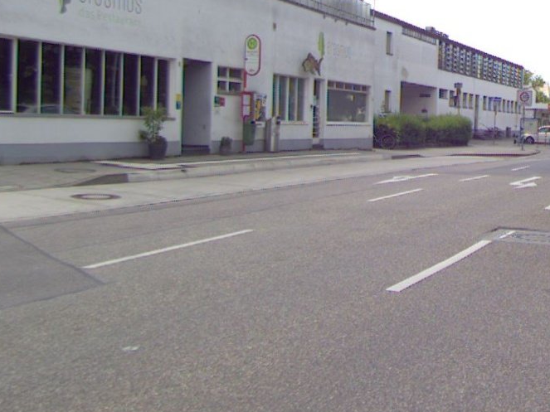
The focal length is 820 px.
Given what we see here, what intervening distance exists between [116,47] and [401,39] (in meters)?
34.0

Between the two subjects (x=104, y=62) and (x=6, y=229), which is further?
(x=104, y=62)

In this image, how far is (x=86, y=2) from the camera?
1999 cm

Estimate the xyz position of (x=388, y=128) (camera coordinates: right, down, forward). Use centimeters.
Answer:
(521, -344, 3773)

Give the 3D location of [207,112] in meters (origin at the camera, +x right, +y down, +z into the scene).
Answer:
(-1.86, -2.65, 24.68)

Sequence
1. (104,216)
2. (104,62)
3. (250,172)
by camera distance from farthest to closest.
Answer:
(104,62) > (250,172) > (104,216)

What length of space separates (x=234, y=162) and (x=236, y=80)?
5274 mm

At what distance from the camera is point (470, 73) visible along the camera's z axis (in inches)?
2684

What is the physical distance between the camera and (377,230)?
9385 millimetres

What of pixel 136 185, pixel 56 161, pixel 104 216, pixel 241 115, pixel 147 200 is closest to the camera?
pixel 104 216

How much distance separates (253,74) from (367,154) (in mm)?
4528

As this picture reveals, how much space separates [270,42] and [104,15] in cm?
798

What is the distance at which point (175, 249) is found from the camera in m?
8.50

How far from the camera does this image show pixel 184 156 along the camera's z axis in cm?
2092

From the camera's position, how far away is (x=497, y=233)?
30.5 ft

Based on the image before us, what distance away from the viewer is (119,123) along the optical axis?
21377mm

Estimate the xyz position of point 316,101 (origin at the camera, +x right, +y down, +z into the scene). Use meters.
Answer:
(1.55, -3.79, 31.14)

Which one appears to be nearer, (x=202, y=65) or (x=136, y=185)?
(x=136, y=185)

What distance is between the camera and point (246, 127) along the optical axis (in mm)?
25606

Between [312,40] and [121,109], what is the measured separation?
10799mm

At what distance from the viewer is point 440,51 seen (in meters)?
60.6

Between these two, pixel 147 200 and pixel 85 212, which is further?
pixel 147 200

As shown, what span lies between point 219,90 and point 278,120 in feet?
12.2
